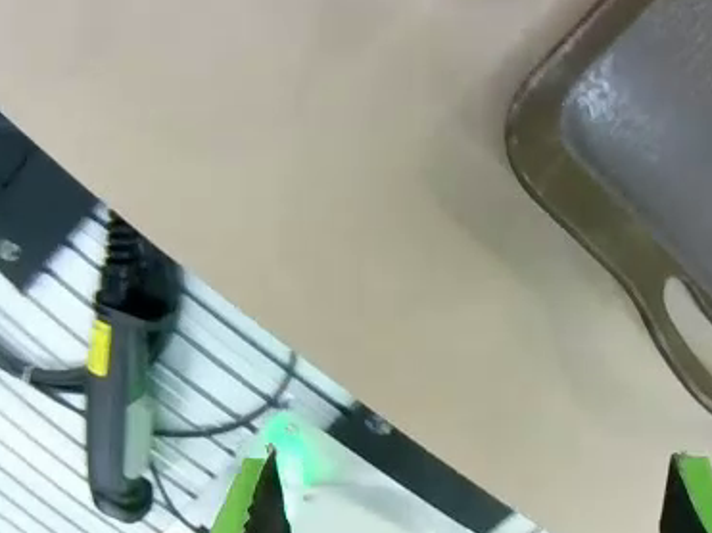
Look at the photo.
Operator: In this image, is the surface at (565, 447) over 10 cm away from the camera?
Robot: Yes.
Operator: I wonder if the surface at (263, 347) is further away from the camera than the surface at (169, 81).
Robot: Yes.
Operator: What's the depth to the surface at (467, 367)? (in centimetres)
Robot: 29.6 cm.
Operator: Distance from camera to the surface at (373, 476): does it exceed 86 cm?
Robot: No.
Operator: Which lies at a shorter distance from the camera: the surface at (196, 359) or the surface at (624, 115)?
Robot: The surface at (624, 115).
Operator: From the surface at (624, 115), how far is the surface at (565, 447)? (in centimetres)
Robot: 15.6 cm.
